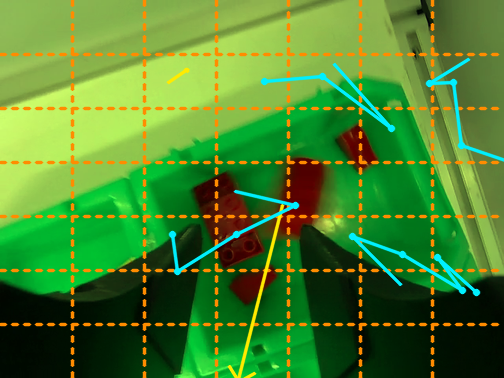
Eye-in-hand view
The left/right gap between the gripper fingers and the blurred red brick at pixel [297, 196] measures 3.3 centimeters to the right.
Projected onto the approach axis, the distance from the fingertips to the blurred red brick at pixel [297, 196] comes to 5.5 centimeters.
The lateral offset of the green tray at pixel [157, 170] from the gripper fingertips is 5.1 centimeters to the left.
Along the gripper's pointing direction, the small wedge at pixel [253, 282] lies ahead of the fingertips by 1.4 centimeters.
